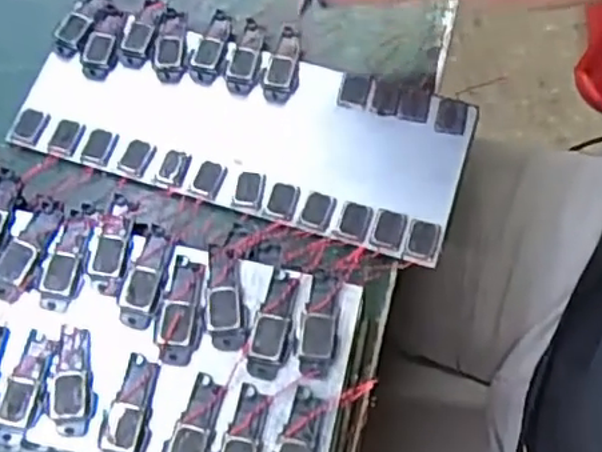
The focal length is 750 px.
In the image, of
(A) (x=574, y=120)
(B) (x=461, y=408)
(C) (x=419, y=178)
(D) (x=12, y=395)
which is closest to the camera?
(D) (x=12, y=395)

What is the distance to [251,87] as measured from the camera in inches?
13.69

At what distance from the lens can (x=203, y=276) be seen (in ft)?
0.938

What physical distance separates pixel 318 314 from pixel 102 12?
0.623ft

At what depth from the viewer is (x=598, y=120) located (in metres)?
1.099

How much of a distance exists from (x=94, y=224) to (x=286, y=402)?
0.102 meters

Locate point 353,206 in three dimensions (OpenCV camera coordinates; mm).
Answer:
(23, -9, 326)

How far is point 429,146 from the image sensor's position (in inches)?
13.21

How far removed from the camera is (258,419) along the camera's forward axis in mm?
268

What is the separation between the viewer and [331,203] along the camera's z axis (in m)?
0.327

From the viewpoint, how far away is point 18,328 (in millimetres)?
283

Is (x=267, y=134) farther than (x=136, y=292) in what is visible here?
Yes

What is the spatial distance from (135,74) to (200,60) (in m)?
0.032

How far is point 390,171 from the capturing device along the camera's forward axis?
1.087 ft

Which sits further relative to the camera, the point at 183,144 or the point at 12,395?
the point at 183,144

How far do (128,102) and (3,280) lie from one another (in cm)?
10.5

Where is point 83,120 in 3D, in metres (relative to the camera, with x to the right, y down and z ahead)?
(-0.100, -0.048, 0.344)

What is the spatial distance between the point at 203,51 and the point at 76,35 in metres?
0.062

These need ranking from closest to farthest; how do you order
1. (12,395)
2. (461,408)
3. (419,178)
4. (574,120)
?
1. (12,395)
2. (419,178)
3. (461,408)
4. (574,120)

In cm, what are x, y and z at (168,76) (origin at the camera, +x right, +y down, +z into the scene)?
(-6.2, -7.0, 35.0)

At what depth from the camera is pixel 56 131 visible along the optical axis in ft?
1.128

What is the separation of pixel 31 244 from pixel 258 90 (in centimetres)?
12.4

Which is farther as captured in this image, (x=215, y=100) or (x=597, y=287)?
(x=597, y=287)
